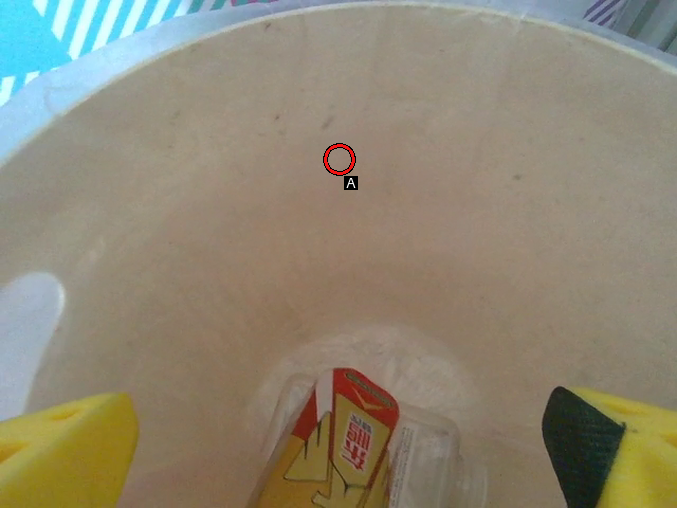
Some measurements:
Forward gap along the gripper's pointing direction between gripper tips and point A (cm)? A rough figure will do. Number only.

15

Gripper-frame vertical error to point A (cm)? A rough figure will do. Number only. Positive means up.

2

